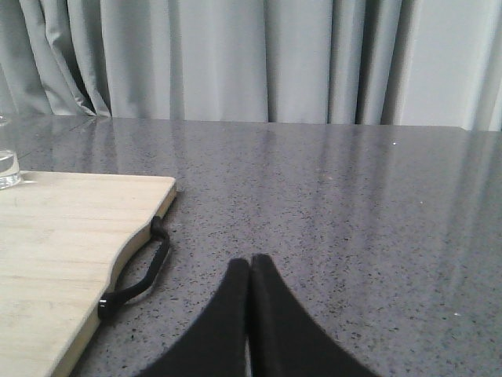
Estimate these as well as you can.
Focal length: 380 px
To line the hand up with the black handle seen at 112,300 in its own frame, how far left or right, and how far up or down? left 0.083m, down 0.077m
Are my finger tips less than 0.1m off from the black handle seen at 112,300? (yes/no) no
